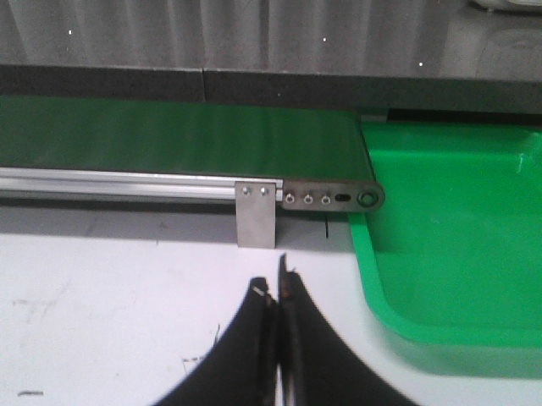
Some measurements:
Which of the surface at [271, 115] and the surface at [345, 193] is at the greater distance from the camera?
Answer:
surface at [271, 115]
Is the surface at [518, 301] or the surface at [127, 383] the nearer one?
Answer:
surface at [127, 383]
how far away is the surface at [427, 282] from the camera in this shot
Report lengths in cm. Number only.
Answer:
33.6
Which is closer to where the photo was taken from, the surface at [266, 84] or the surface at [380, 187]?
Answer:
surface at [380, 187]
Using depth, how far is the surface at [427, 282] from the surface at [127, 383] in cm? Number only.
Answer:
23.3
